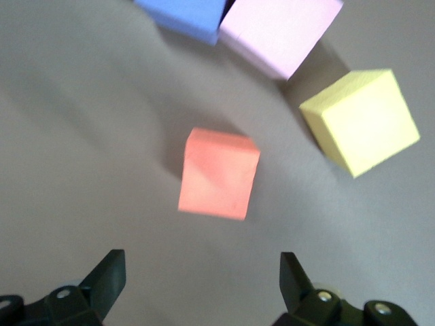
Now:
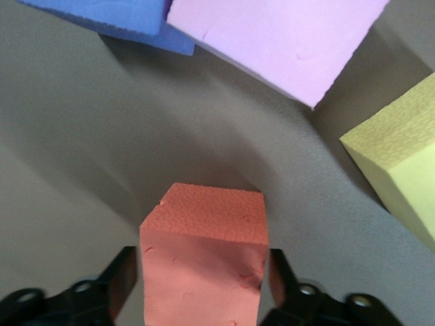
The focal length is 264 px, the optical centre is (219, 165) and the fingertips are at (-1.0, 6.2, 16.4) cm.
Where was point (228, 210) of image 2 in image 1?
[231, 140]
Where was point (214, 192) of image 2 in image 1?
[221, 134]
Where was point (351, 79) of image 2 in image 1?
[307, 70]
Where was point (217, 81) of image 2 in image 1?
[229, 63]
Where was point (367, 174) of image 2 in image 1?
[312, 127]
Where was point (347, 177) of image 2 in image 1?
[301, 131]
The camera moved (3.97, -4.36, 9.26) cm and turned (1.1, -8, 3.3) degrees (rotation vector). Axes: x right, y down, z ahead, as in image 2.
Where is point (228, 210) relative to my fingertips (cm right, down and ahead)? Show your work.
Match in image 1: (231, 140)
Lens distortion: small
With the camera's turn undone = (231, 140) rotated by (-1.1, 8, -3.3) degrees = (267, 143)
Shift in y = 143 − 210 = -67 px
Pixels from centre = 143 − 165 = -22 px
Depth = (focal length × move down − pixels from centre × move ahead) / shift = (264 × (-4.36) − (-22) × 9.26) / (-67) = (-1151.04 − (-203.72)) / (-67) = -947.32 / (-67) = 14.1 cm
Right of the camera = (x − centre x) × depth / focal length = (228 − 219) × 14.1 / 264 = 0.5 cm
Down from the camera = (y − centre y) × depth / focal length = (210 − 165) × 14.1 / 264 = 2.4 cm
Offset = (right, down, depth) − fingertips = (0.5, 2.4, 14.1) − (-1.0, 6.2, 16.4) = (1.5, -3.8, -2.3) cm
Between the fingers? no
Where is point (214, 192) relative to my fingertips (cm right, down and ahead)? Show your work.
Match in image 1: (221, 134)
Lens distortion: small
With the camera's turn undone = (221, 134) rotated by (-1.1, 8, -3.3) degrees = (256, 138)
Shift in y = 138 − 192 = -54 px
Pixels from centre = 138 − 165 = -27 px
Depth = (focal length × move down − pixels from centre × move ahead) / shift = (264 × (-4.36) − (-27) × 9.26) / (-54) = (-1151.04 − (-250.02)) / (-54) = -901.02 / (-54) = 16.7 cm
Right of the camera = (x − centre x) × depth / focal length = (214 − 219) × 16.7 / 264 = -0.3 cm
Down from the camera = (y − centre y) × depth / focal length = (192 − 165) × 16.7 / 264 = 1.7 cm
Offset = (right, down, depth) − fingertips = (-0.3, 1.7, 16.7) − (-1.0, 6.2, 16.4) = (0.7, -4.5, 0.3) cm
Between the fingers? no
